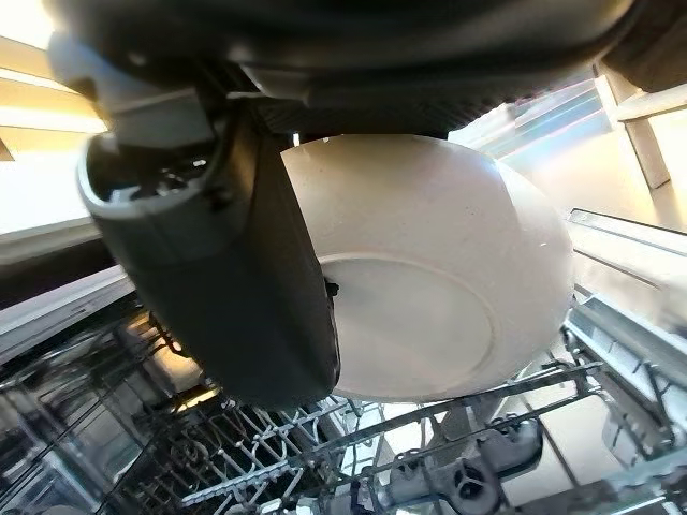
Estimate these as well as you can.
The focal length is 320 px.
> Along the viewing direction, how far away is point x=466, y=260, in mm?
96 mm
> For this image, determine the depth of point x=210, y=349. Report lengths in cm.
6.1 cm
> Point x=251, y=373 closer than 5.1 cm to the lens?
nope
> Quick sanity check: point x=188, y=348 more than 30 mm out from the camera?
yep
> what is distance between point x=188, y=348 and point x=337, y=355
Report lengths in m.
0.038 m
